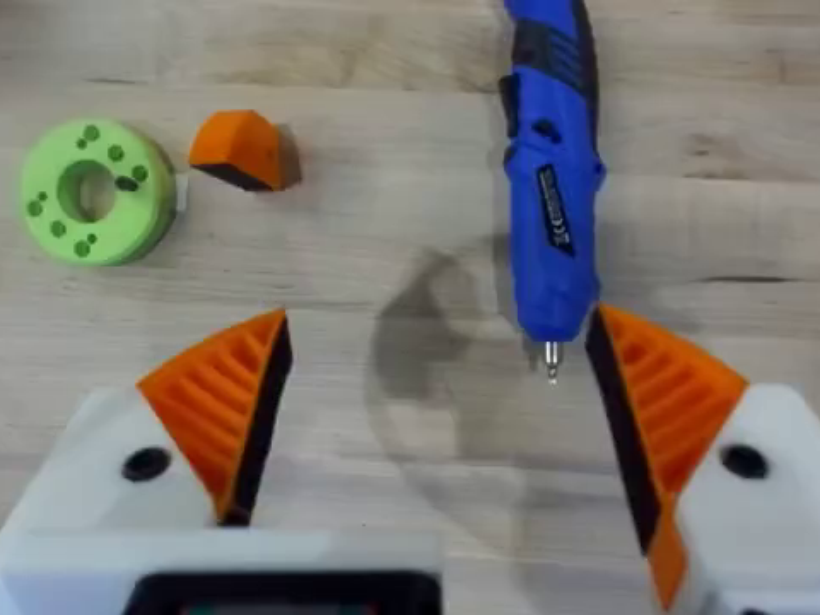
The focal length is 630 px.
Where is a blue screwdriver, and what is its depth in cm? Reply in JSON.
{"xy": [549, 87], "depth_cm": 33.9}
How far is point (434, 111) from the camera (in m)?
0.38
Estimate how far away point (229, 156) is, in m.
0.30
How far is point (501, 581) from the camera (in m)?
0.38
